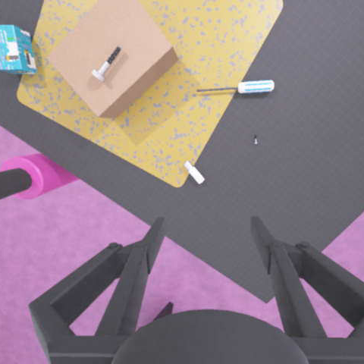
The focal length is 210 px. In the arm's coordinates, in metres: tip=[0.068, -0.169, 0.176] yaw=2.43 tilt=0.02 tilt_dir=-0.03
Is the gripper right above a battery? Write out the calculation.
Battery: at (193, 171)
Going straight down, the gripper lands at: (209, 162)
Gap right in the image ≈ -0.030 m
Gap up in the image ≈ -0.015 m
Image right, in the arm's axes = (cos(yaw), sin(yaw)) = (cos(2.43), sin(2.43)) = (-0.757, 0.653)
Image up, in the arm's axes = (-sin(yaw), cos(yaw)) = (-0.653, -0.757)
Move = gap right · image right + gap up · image up = -0.030 · (-0.757, 0.653) + (-0.015) · (-0.653, -0.757) = (0.033, -0.008) m
Target = tip + move = (0.068, -0.169) + (0.033, -0.008) = (0.101, -0.177) m
Distance to move = √(0.033² + (-0.008)²) = 0.034 m
Lined up (within 0.02 m)? 0.034 ≥ 0.02, so no
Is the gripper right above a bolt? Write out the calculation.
Bolt: at (106, 64)
Going straight down, the gripper lands at: (209, 162)
Gap right in the image ≈ -0.150 m
Gap up in the image ≈ 0.161 m
Image right, in the arm's axes = (cos(yaw), sin(yaw)) = (cos(2.43), sin(2.43)) = (-0.757, 0.653)
Image up, in the arm's axes = (-sin(yaw), cos(yaw)) = (-0.653, -0.757)
Move = gap right · image right + gap up · image up = -0.150 · (-0.757, 0.653) + 0.161 · (-0.653, -0.757) = (0.008, -0.220) m
Target = tip + move = (0.068, -0.169) + (0.008, -0.220) = (0.076, -0.389) m
Distance to move = √(0.008² + (-0.220)²) = 0.220 m
Lined up (within 0.02 m)? 0.220 ≥ 0.02, so no
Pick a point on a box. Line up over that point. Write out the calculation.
Box: at (127, 66)
Going straight down, the gripper lands at: (209, 162)
Gap right in the image ≈ -0.123 m
Gap up in the image ≈ 0.162 m
Image right, in the arm's axes = (cos(yaw), sin(yaw)) = (cos(2.43), sin(2.43)) = (-0.757, 0.653)
Image up, in the arm's axes = (-sin(yaw), cos(yaw)) = (-0.653, -0.757)
Move = gap right · image right + gap up · image up = -0.123 · (-0.757, 0.653) + 0.162 · (-0.653, -0.757) = (-0.013, -0.203) m
Target = tip + move = (0.068, -0.169) + (-0.013, -0.203) = (0.055, -0.372) m
Distance to move = √((-0.013)² + (-0.203)²) = 0.203 m
Lined up before the move (within 0.02 m)? 0.203 ≥ 0.02, so no
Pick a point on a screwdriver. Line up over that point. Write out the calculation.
Screwdriver: at (248, 87)
Going straight down, the gripper lands at: (209, 162)
Gap right in the image ≈ 0.070 m
Gap up in the image ≈ 0.135 m
Image right, in the arm's axes = (cos(yaw), sin(yaw)) = (cos(2.43), sin(2.43)) = (-0.757, 0.653)
Image up, in the arm's axes = (-sin(yaw), cos(yaw)) = (-0.653, -0.757)
Move = gap right · image right + gap up · image up = 0.070 · (-0.757, 0.653) + 0.135 · (-0.653, -0.757) = (-0.141, -0.056) m
Target = tip + move = (0.068, -0.169) + (-0.141, -0.056) = (-0.073, -0.225) m
Distance to move = √((-0.141)² + (-0.056)²) = 0.152 m
Lined up before the move (within 0.02 m)? 0.152 ≥ 0.02, so no
